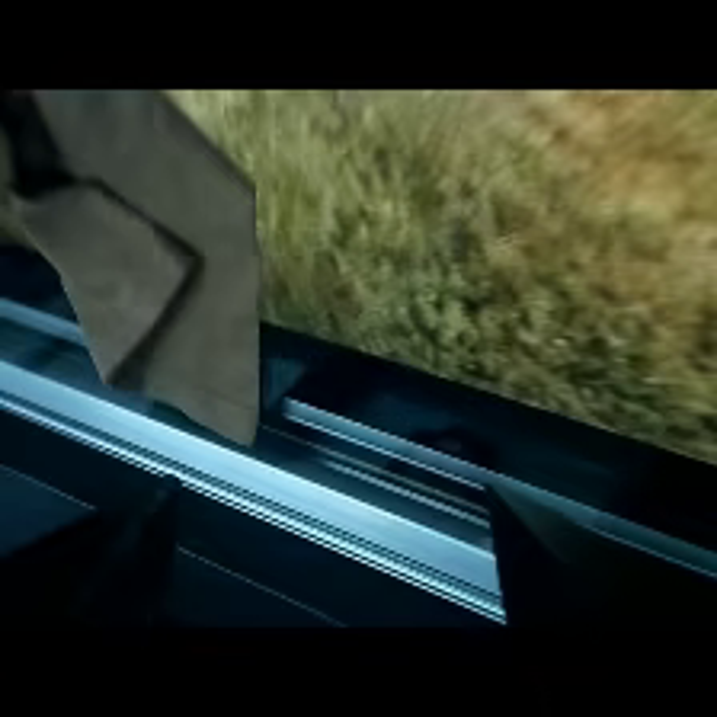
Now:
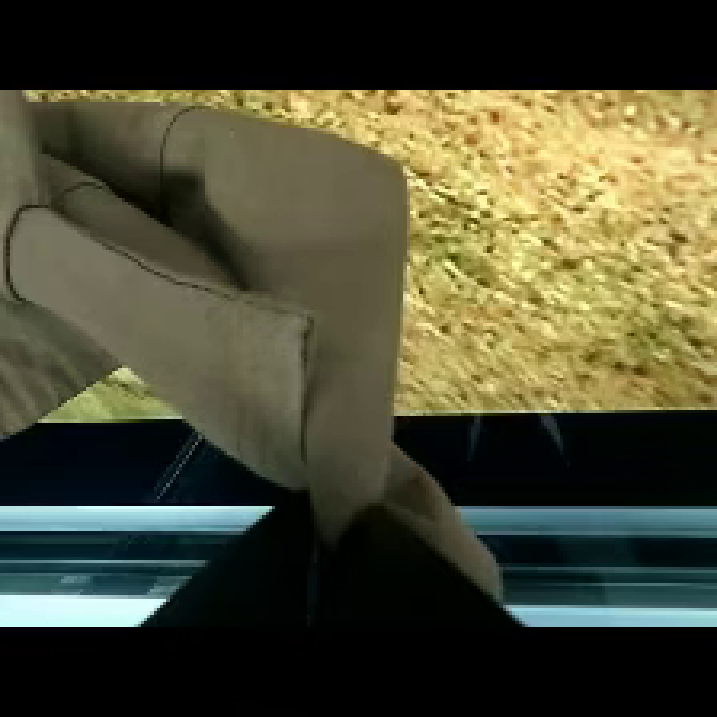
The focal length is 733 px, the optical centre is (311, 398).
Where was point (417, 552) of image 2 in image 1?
on the gripper
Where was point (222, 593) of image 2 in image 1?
on the gripper
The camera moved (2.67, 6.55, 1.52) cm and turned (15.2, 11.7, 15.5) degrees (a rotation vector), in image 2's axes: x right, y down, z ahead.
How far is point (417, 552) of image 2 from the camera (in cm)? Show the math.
Match in image 1: it moves with the camera, so can't triangulate
Estimated depth ≈ 12.2 cm
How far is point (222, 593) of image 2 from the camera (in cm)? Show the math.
Match in image 1: it moves with the camera, so can't triangulate
Estimated depth ≈ 10.6 cm
